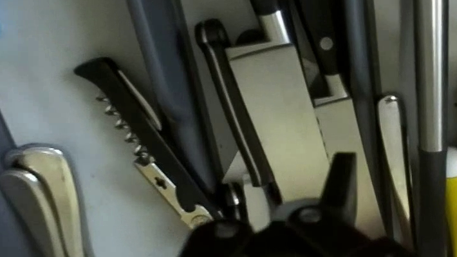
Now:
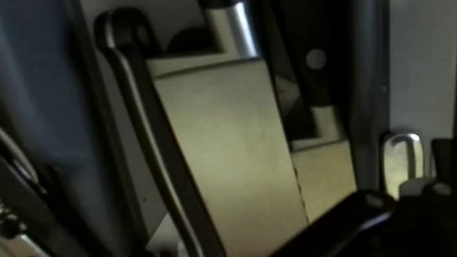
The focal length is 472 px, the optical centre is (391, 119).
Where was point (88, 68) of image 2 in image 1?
[187, 58]
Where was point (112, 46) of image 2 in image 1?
[205, 41]
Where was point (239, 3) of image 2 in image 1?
[278, 11]
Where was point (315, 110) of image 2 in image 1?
[328, 77]
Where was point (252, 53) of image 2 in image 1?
[287, 41]
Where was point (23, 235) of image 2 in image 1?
[152, 163]
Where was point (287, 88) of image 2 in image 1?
[311, 66]
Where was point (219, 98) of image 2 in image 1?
[268, 71]
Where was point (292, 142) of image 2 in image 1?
[314, 100]
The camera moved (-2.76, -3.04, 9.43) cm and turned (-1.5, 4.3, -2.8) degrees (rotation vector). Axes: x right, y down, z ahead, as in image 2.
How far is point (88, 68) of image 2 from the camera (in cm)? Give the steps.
In image 1: (187, 58)
Lens distortion: small
Without the rotation = (187, 58) rotated by (1.5, -4.3, 2.8) degrees = (146, 32)
Parallax in x = 146 - 88 = 58 px
Pixels from centre = 146 - 391 = -245 px
Depth = (focal length · move right - pixels from centre · move ahead) / parallax = (472 · (-2.76) - (-245) · 9.43) / 58 = (-1302.72 - (-2310.35)) / 58 = 1007.63 / 58 = 17.4 cm
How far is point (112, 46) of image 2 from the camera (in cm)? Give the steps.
In image 1: (205, 41)
Lens distortion: small
Without the rotation = (205, 41) rotated by (1.5, -4.3, 2.8) degrees = (166, 15)
Parallax in x = 166 - 112 = 54 px
Pixels from centre = 166 - 391 = -225 px
Depth = (focal length · move right - pixels from centre · move ahead) / parallax = (472 · (-2.76) - (-225) · 9.43) / 54 = (-1302.72 - (-2121.75)) / 54 = 819.03 / 54 = 15.2 cm
